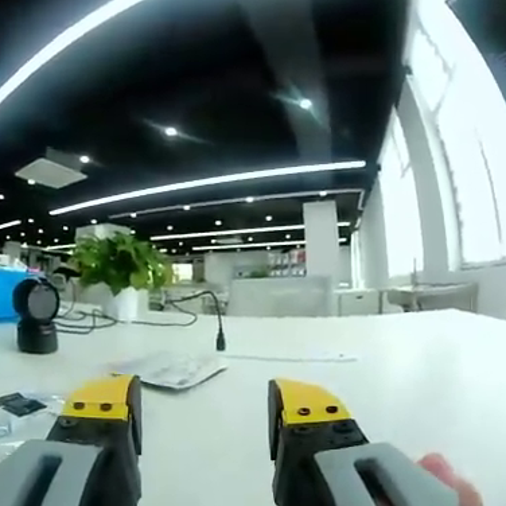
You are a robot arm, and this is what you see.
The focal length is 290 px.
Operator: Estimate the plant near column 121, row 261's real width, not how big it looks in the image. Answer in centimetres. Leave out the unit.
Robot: 18.7
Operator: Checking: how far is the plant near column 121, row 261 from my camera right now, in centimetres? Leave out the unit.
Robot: 91.7
